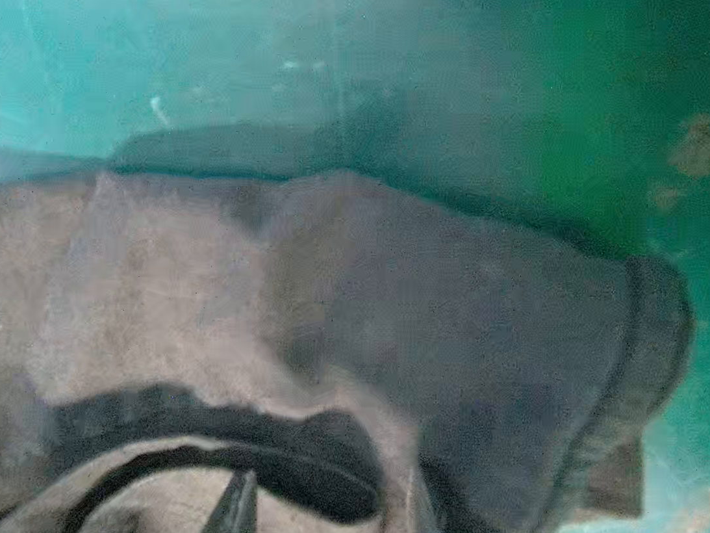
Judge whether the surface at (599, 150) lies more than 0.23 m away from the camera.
no
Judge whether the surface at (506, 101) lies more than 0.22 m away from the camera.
no
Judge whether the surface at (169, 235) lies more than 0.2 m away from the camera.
no
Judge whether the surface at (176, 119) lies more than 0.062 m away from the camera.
yes
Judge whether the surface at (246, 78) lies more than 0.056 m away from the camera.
yes
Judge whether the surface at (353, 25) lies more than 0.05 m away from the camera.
yes
